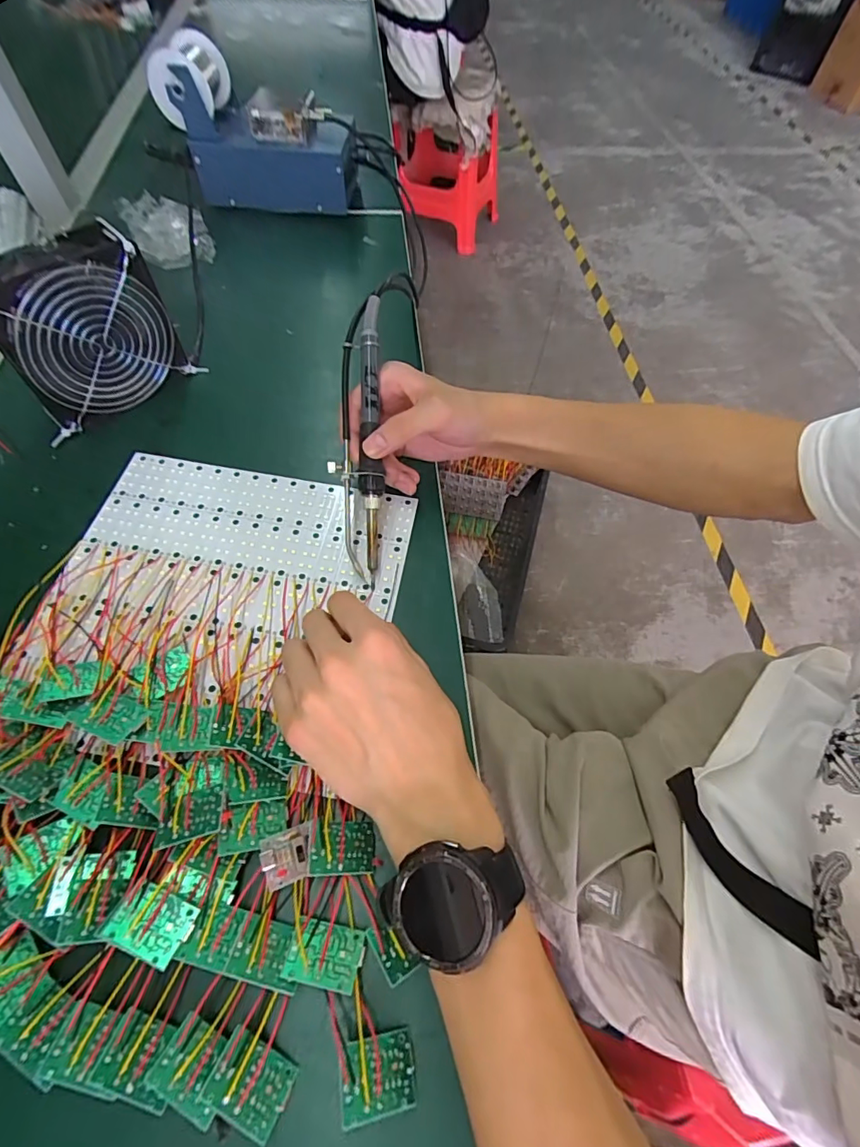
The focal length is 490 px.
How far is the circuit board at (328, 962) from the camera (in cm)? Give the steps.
Edges: (289, 947), (362, 965)
Real size ≈ 3.7 cm
Size in the image = √((362 − 289)² + (965 − 947)²) = 75 px
Depth = focal length × real size ÷ size in the image = 490 × 3.7 ÷ 75 = 24.2 cm
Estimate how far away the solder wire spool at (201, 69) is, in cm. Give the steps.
Edges: (153, 52), (213, 119)
Real size ≈ 9.8 cm
Size in the image = √((213 − 153)² + (119 − 52)²) = 90 px
Depth = focal length × real size ÷ size in the image = 490 × 9.8 ÷ 90 = 53.4 cm
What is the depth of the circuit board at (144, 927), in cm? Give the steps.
Edges: (118, 904), (186, 942)
Real size ≈ 3.7 cm
Size in the image = √((186 − 118)² + (942 − 904)²) = 78 px
Depth = focal length × real size ÷ size in the image = 490 × 3.7 ÷ 78 = 23.2 cm
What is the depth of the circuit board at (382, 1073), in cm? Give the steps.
Edges: (406, 1028), (344, 1130)
Real size ≈ 5.4 cm
Size in the image = √((406 − 344)² + (1130 − 1028)²) = 119 px
Depth = focal length × real size ÷ size in the image = 490 × 5.4 ÷ 119 = 22.2 cm
